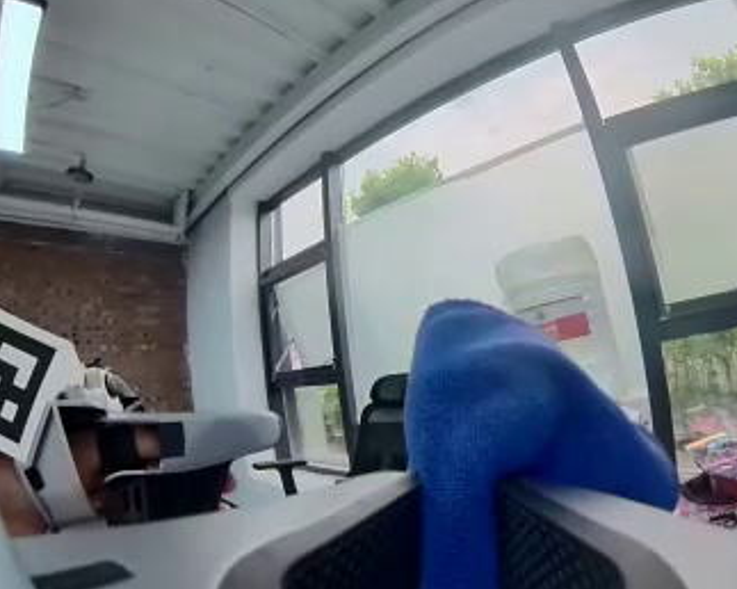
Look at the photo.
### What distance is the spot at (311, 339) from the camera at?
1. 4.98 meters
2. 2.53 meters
2

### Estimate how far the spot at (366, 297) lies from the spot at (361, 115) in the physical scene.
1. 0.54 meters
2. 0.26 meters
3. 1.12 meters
3

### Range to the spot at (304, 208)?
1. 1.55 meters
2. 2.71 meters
2

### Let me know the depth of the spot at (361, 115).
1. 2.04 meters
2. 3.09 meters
1

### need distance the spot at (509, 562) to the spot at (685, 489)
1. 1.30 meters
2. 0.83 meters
1

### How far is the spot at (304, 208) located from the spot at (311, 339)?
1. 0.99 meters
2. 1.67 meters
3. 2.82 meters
1

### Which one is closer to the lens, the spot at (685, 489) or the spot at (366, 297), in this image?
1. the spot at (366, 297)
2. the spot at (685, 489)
2

